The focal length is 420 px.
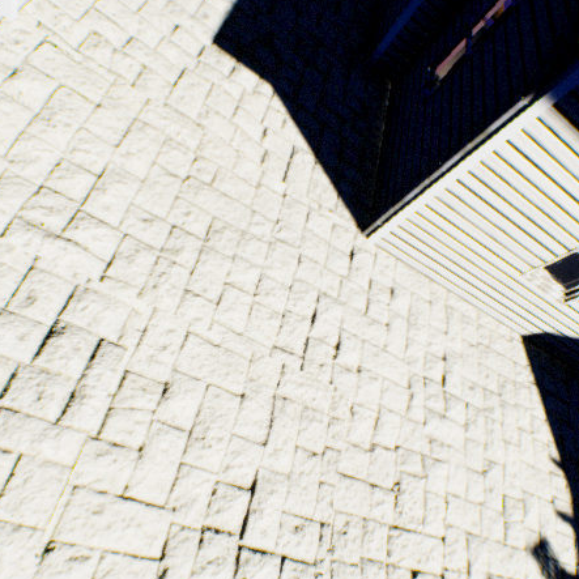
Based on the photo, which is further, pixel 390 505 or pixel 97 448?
pixel 390 505

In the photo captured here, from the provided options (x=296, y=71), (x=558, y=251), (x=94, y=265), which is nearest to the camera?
(x=94, y=265)

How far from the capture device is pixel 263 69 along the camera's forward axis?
6693mm

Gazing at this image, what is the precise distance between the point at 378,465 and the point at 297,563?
1.46 m

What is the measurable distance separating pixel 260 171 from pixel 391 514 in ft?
14.9

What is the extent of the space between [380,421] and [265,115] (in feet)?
14.8

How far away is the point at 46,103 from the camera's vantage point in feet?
15.0

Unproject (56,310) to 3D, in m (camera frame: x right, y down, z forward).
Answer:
(-2.05, 0.20, 3.72)

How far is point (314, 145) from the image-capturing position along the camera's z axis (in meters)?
6.56

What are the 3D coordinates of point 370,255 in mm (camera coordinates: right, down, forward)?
(1186, -464, 6175)

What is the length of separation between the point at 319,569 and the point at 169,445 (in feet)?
6.32

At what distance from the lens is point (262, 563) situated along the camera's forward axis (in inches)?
141

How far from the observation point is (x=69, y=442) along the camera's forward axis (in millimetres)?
3303

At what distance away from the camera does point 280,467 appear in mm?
4078

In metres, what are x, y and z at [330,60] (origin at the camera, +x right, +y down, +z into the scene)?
(0.71, -3.93, 7.78)

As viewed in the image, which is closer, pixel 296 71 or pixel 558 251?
pixel 558 251

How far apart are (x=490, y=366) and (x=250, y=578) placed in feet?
16.0

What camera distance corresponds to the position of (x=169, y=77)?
18.5 ft

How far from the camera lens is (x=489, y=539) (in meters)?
5.03

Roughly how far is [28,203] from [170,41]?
3213 mm

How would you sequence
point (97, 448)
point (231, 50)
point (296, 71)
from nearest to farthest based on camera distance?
point (97, 448) < point (231, 50) < point (296, 71)

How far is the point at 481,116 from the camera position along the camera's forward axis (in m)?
5.06

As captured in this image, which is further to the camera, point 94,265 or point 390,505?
point 390,505
